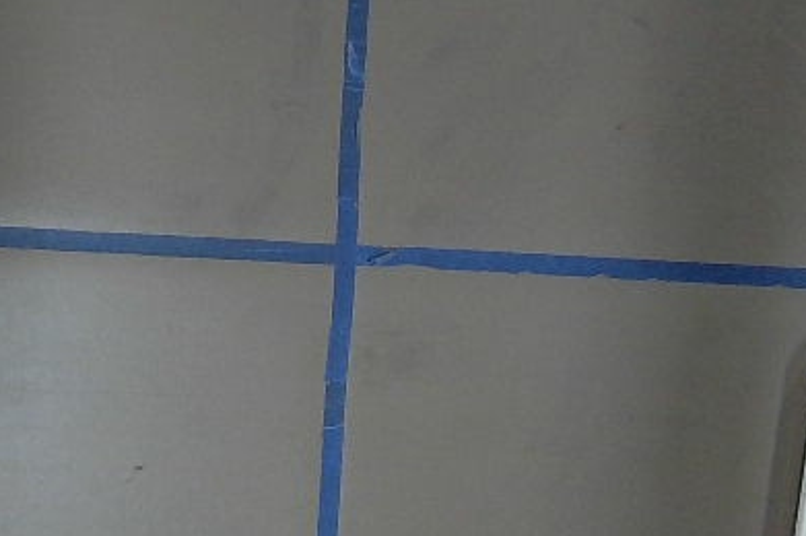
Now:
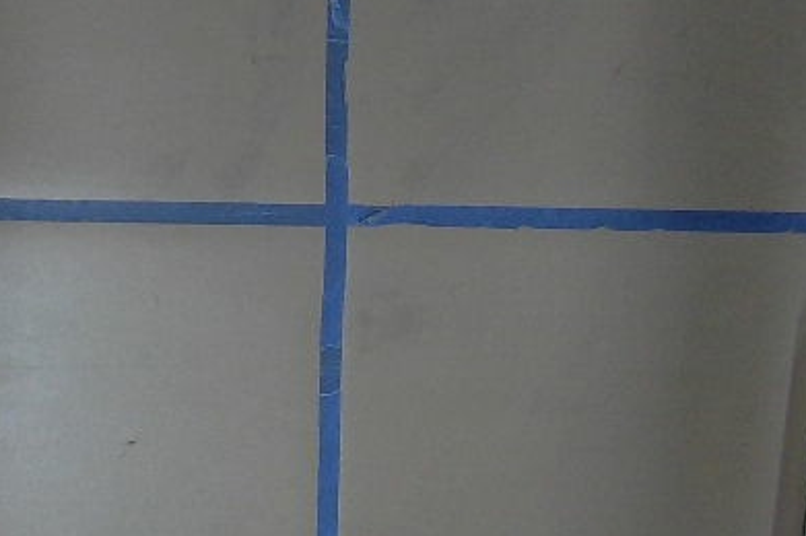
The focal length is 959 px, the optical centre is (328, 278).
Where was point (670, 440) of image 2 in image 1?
[660, 482]
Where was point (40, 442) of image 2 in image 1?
[50, 464]
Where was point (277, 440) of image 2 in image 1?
[280, 470]
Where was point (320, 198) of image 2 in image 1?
[331, 238]
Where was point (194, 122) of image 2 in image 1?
[213, 161]
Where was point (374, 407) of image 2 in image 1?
[375, 441]
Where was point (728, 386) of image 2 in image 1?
[717, 432]
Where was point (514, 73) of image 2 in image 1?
[520, 125]
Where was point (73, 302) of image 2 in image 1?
[88, 329]
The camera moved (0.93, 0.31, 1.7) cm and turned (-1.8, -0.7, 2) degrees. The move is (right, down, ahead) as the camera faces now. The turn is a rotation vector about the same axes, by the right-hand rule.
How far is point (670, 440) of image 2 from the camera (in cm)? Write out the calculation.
Match in image 1: (660, 482)
Lens distortion: small
Corrected for the turn = (660, 482) rotated by (1.8, 0.7, -2) degrees = (678, 440)
Parallax in x = 678 - 670 = 8 px, too small to triangulate
Depth by eye ≈ 46.2 cm
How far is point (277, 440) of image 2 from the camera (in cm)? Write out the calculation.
Match in image 1: (280, 470)
Lens distortion: small
Corrected for the turn = (280, 470) rotated by (1.8, 0.7, -2) degrees = (298, 440)
Parallax in x = 298 - 277 = 21 px
Pixels from centre = 298 - 328 = -30 px
Depth = (focal length * move right - pixels from centre * move ahead) / parallax = (959 * 0.93 - (-30) * 1.7) / 21 = (891.87 - (-51)) / 21 = 942.87 / 21 = 44.9 cm
